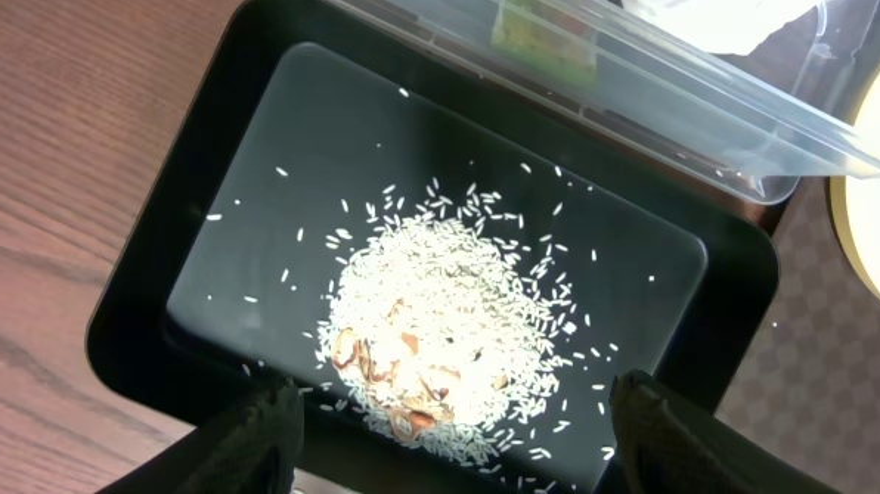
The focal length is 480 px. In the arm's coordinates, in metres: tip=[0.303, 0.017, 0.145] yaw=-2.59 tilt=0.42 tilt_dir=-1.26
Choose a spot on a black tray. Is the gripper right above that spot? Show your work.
Black tray: pixel (296, 46)
Going straight down, the gripper lands at: (418, 283)
Error right in the picture ≈ -0.061 m
Error up in the picture ≈ 0.116 m
Picture right, in the arm's axes = (cos(yaw), sin(yaw)) = (cos(-2.59), sin(-2.59)) = (-0.852, -0.524)
Picture up, in the arm's axes = (-sin(yaw), cos(yaw)) = (0.524, -0.852)
Move = error right × picture right + error up × picture up = -0.061 × (-0.852, -0.524) + 0.116 × (0.524, -0.852) = (0.113, -0.067) m
New position = tip + move = (0.303, 0.017) + (0.113, -0.067) = (0.416, -0.050) m
Distance to move = √(0.113² + (-0.067)²) = 0.131 m
Lined up (within 0.02 m)? 0.131 ≥ 0.02, so no
